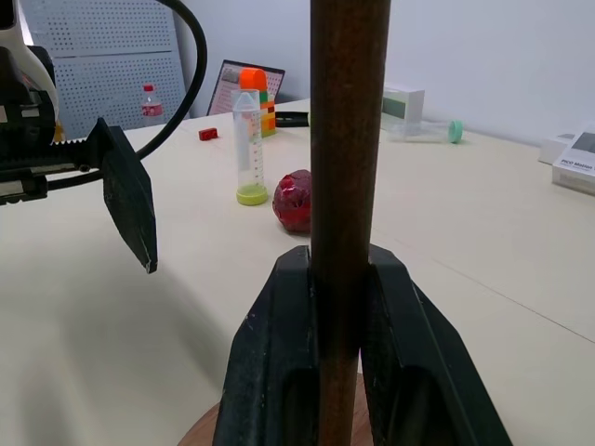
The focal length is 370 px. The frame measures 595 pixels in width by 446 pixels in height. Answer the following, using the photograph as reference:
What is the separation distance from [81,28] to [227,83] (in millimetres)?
501

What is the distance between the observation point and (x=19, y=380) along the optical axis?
21.9cm

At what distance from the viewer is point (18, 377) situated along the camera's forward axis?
22.1 cm

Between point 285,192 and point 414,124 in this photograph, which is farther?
point 414,124

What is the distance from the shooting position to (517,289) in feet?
0.942

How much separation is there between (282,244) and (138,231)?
0.214 meters

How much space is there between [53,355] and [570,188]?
547 mm

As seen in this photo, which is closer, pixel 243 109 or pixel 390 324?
pixel 390 324

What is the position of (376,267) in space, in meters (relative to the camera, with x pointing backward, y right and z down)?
(-0.079, 0.018, 0.010)

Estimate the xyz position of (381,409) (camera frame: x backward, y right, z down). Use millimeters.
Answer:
(-65, 15, 33)

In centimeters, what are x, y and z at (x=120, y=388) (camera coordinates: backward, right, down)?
(-21.3, -10.2, 9.7)

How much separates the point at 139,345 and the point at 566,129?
651 millimetres

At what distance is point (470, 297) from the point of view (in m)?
0.280

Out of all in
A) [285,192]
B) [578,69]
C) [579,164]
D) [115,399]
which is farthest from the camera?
[578,69]

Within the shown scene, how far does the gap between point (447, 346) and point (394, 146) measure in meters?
0.568

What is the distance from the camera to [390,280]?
0.075m

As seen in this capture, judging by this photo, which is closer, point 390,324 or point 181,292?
point 390,324

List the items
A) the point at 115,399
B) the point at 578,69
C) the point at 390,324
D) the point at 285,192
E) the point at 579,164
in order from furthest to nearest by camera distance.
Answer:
1. the point at 578,69
2. the point at 579,164
3. the point at 285,192
4. the point at 115,399
5. the point at 390,324

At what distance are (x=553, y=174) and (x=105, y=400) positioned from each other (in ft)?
1.673

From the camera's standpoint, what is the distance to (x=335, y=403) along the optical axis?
3.66 inches

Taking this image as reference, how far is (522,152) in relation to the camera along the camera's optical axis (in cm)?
56.0

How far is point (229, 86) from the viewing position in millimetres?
1239

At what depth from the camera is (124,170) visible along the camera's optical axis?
160 mm
